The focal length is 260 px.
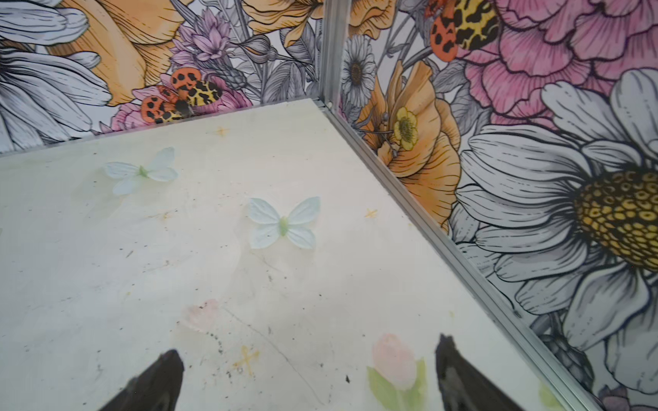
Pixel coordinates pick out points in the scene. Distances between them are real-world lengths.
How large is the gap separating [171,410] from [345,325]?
0.203 m

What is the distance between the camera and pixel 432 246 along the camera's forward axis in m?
0.339

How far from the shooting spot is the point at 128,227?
0.309m

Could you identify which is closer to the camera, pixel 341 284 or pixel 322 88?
pixel 341 284

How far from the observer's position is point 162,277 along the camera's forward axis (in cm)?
27.4

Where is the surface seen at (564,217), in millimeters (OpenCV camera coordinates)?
(232, 12, 275)

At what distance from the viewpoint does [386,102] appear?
17.93 inches

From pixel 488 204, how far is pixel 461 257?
3.35 inches

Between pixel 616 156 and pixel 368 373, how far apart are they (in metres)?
0.271

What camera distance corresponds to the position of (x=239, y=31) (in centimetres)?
45.3

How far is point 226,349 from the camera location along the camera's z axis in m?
0.237

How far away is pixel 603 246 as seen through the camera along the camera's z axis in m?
0.255

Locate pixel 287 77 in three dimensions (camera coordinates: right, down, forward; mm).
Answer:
(-89, -250, 545)

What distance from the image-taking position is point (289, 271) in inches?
11.63

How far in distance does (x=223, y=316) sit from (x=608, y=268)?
1.213 feet

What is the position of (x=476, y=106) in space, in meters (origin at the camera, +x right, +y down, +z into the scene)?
(0.171, -0.107, 0.320)

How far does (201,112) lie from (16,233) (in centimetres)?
32.7

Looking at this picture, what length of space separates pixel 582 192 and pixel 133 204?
50.4 cm

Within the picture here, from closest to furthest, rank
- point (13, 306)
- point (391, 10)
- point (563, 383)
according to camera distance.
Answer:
point (13, 306), point (563, 383), point (391, 10)

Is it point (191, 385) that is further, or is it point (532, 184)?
point (532, 184)

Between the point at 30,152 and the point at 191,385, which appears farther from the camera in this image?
the point at 30,152

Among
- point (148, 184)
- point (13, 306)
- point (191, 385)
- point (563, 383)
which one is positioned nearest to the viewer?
point (191, 385)

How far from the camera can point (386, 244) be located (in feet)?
1.096
